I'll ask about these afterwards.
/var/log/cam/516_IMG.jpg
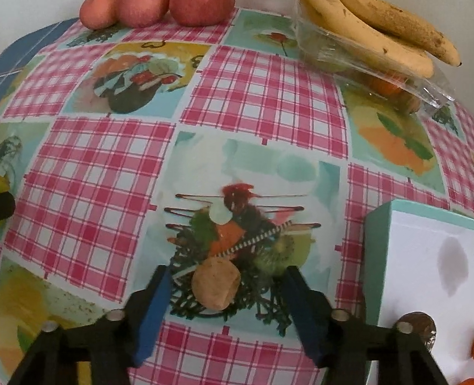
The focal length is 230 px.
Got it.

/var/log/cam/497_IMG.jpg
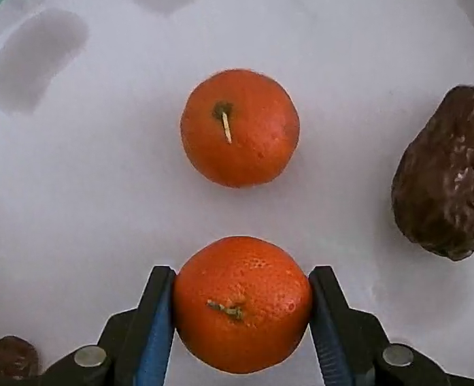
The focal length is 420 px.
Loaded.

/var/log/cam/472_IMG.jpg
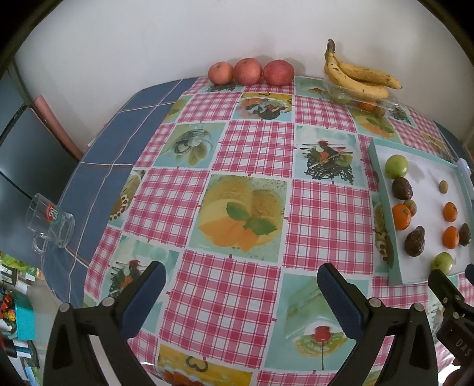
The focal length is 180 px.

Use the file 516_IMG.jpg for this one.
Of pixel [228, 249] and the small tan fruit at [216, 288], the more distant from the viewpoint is pixel [228, 249].
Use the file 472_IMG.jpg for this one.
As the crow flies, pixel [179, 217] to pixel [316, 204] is 7.1 inches.
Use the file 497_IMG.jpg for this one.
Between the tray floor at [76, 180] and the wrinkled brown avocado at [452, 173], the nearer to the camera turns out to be the wrinkled brown avocado.
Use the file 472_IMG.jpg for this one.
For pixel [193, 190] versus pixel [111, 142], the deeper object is pixel [111, 142].
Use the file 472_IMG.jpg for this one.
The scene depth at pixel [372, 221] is 7.5 inches.
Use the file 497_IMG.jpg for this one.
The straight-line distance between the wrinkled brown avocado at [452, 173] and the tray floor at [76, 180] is 4.9 inches.
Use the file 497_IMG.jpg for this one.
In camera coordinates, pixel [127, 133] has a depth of 5.8 inches.
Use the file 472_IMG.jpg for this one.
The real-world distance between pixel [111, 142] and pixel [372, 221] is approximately 22.4 inches.
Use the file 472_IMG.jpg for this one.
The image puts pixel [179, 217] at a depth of 9.3 inches.
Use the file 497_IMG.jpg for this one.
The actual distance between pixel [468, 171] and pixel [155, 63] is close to 4.5 inches.
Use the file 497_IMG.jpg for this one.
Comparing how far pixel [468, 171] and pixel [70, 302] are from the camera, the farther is pixel [70, 302].
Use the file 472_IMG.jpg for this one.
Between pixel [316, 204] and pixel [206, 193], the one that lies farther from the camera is pixel [206, 193].
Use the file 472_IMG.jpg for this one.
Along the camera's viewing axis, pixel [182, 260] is 8.0 inches out.
